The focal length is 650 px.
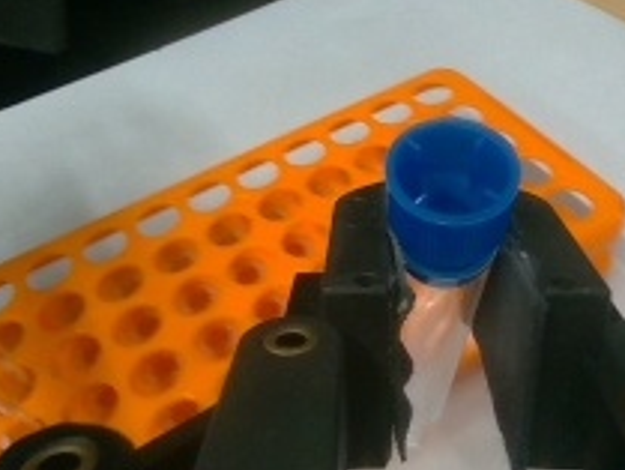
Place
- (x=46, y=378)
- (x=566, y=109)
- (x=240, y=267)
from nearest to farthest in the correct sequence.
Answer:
1. (x=46, y=378)
2. (x=240, y=267)
3. (x=566, y=109)

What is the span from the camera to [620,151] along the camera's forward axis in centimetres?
31.6

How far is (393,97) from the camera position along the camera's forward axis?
29.9 cm

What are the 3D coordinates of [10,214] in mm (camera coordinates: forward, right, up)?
(365, -161, 12)

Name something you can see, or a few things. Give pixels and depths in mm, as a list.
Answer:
- blue caps [453, 193]: 83 mm

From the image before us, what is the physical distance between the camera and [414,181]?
0.083 metres

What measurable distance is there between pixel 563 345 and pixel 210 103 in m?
0.353

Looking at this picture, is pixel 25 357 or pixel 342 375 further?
pixel 25 357

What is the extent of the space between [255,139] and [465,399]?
19.3 centimetres

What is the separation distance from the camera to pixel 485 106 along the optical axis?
28.3cm

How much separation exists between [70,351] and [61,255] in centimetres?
4.6

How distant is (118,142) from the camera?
0.391 m

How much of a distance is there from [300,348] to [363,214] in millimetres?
31

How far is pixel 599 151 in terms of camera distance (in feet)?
1.044

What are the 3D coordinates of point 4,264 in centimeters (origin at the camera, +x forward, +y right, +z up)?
(26.7, -12.0, -1.1)

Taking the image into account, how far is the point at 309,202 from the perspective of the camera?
0.262 meters

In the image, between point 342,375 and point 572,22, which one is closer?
point 342,375

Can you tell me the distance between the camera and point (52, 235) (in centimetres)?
34.7
